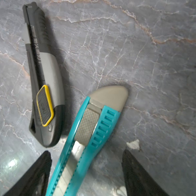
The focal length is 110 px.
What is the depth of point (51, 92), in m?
0.103
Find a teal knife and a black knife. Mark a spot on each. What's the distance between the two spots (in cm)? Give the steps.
Teal knife: at (88, 132), depth ≈ 9.6 cm
Black knife: at (46, 79), depth ≈ 10.6 cm
Difference in the image plane ≈ 6.0 cm
Depth difference = 10.6 − 9.6 = 1.0 cm
Straight-line distance = √(difference in the image plane² + depth difference²) = √(6.0² + 1.0²) = 6.1 cm
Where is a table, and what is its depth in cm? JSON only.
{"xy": [163, 68], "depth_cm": 9.6}
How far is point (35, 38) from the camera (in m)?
0.119
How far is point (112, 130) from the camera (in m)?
0.096
